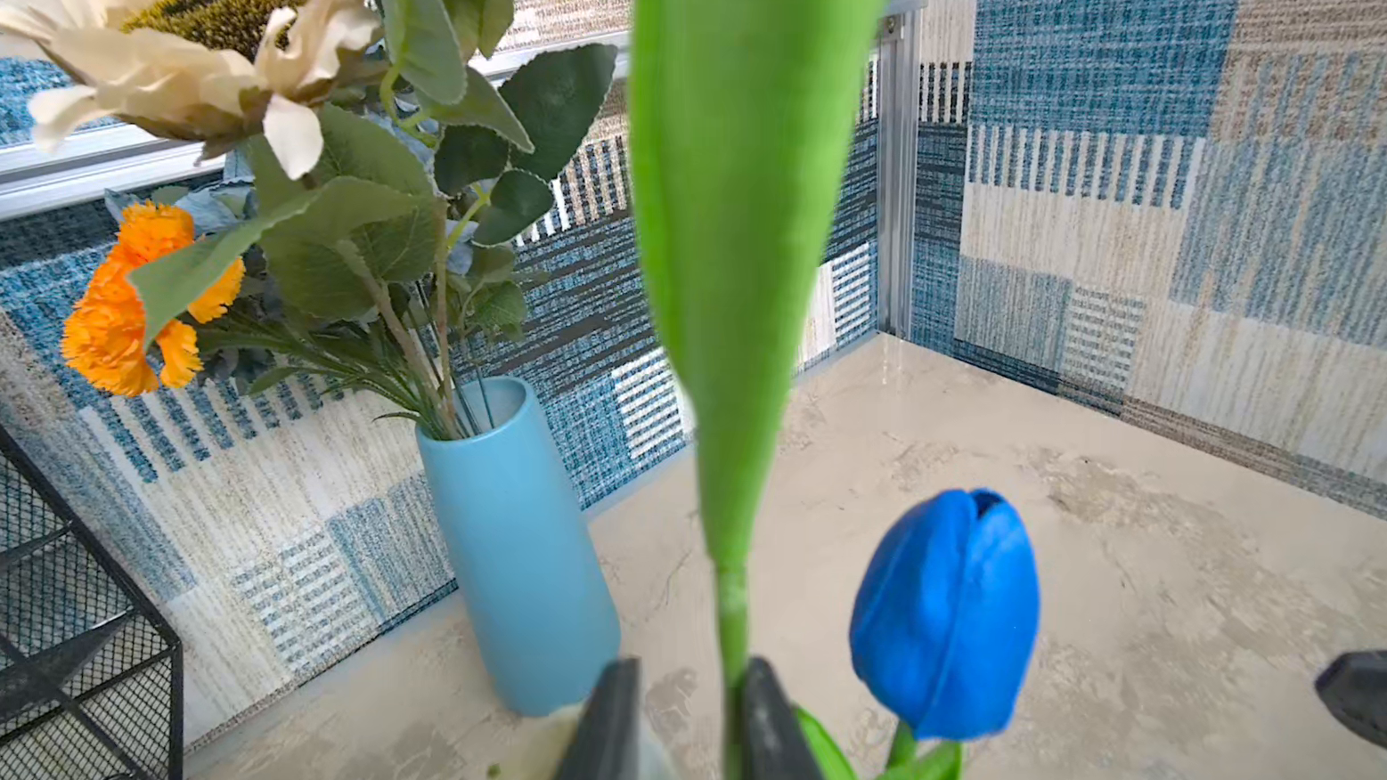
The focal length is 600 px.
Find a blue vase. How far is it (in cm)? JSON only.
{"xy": [509, 513], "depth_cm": 35.3}
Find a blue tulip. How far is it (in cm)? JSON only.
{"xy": [948, 598], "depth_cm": 10.6}
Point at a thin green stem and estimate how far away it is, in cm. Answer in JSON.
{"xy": [901, 754], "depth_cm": 12.0}
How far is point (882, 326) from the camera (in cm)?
83.8
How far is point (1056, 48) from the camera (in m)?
0.574
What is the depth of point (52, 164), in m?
0.302
